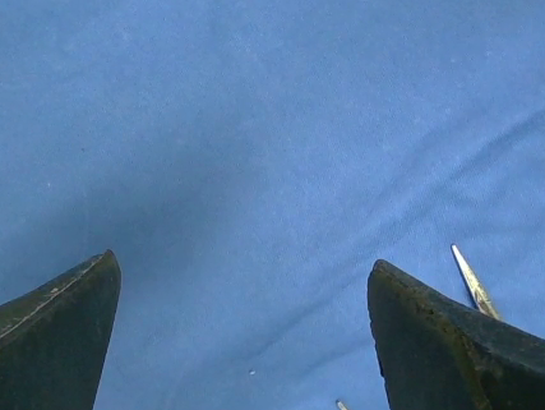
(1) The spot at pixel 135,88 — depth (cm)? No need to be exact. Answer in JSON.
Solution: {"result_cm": 22}
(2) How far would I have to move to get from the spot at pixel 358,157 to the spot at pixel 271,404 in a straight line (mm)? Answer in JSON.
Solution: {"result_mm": 132}
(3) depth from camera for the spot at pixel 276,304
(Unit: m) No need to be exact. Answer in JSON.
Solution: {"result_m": 0.24}
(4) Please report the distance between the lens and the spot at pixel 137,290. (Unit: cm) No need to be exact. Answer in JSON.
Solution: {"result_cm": 24}
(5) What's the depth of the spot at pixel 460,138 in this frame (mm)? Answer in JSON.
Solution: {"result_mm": 238}
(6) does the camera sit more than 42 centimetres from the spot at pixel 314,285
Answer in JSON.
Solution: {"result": false}
